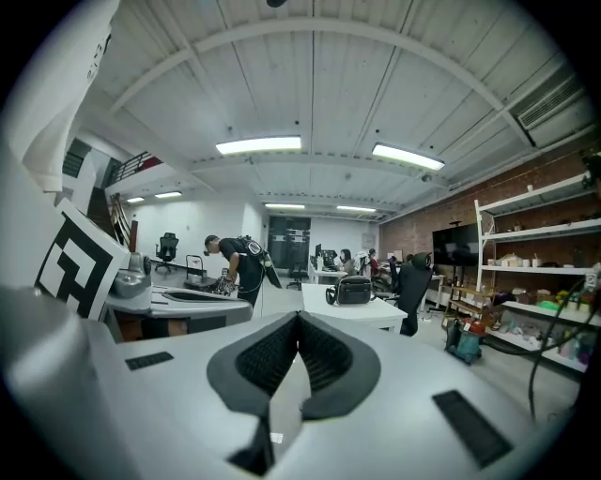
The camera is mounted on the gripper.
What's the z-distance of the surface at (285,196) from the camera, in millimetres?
4336 mm.
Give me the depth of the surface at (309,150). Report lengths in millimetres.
2224 mm.
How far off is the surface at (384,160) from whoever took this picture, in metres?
2.189 m.
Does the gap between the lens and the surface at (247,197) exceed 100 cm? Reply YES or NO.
YES.
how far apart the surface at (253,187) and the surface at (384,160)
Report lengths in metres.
3.335 m.
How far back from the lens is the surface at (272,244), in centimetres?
488.6 cm.
